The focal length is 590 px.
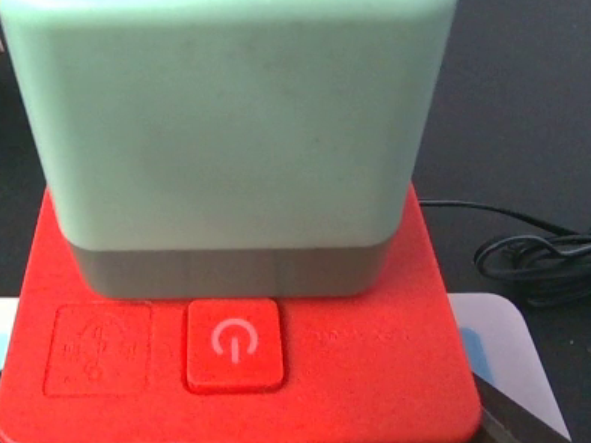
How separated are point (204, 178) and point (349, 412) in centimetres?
3.3

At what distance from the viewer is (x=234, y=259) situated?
0.230 feet

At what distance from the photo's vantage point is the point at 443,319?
0.261 feet

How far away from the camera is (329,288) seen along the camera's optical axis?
0.08m

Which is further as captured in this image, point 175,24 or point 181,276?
point 181,276

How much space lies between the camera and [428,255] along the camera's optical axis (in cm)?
8.6

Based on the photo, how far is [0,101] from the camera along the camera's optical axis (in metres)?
0.23

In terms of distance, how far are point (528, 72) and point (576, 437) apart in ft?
0.54

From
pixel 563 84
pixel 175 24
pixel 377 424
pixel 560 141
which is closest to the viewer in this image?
pixel 175 24

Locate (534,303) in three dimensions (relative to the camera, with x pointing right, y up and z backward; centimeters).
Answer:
(7.3, -2.5, -19.2)

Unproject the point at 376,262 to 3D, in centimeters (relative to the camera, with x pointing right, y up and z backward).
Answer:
(1.0, -0.5, -7.5)

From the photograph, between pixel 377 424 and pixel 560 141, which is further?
pixel 560 141

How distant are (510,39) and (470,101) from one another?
0.182 feet

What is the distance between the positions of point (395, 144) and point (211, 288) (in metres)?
0.03

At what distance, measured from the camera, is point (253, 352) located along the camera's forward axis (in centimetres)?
7.3

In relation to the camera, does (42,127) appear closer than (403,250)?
Yes

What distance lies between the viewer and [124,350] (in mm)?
72

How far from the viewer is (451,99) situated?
0.25m

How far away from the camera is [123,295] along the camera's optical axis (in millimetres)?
74

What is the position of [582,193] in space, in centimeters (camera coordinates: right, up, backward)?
(10.2, 1.0, -22.4)

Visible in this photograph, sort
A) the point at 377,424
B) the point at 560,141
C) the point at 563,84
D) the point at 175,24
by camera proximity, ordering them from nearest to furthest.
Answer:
the point at 175,24
the point at 377,424
the point at 560,141
the point at 563,84

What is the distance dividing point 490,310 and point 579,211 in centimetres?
8.6

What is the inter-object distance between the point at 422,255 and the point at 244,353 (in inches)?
1.17
